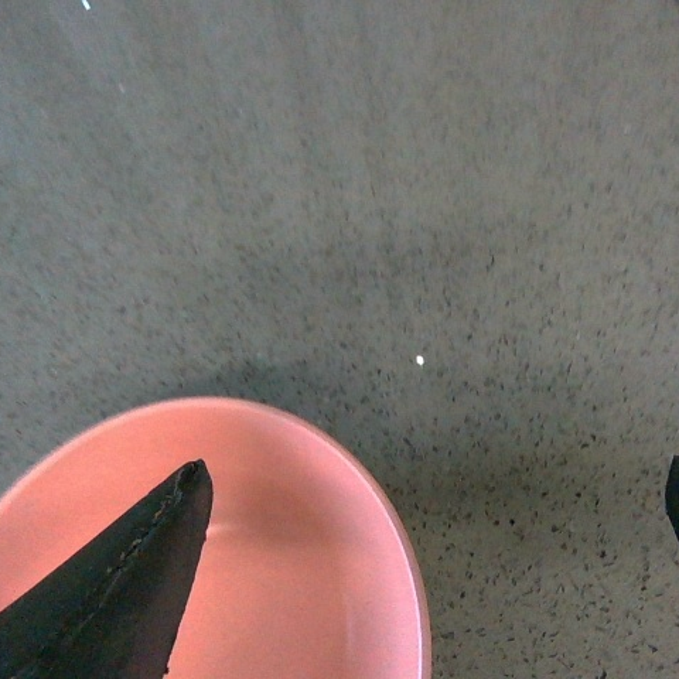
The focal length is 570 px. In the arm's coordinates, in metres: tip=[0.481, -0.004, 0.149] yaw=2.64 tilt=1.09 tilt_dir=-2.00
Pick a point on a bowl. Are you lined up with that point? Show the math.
Bowl: pixel (306, 567)
Where the gripper would land, going straight down: (433, 583)
Gap right in the picture ≈ -0.045 m
Gap up in the picture ≈ 0.005 m
Picture right, in the arm's axes = (cos(yaw), sin(yaw)) = (cos(2.64), sin(2.64)) = (-0.877, 0.481)
Picture up, in the arm's axes = (-sin(yaw), cos(yaw)) = (-0.481, -0.877)
Move = gap right · picture right + gap up · picture up = -0.045 · (-0.877, 0.481) + 0.005 · (-0.481, -0.877) = (0.037, -0.026) m
Goal = tip + move = (0.481, -0.004) + (0.037, -0.026) = (0.518, -0.030) m
Length of the move = √(0.037² + (-0.026)²) = 0.045 m
Lined up (within 0.02 m)? 0.045 ≥ 0.02, so no
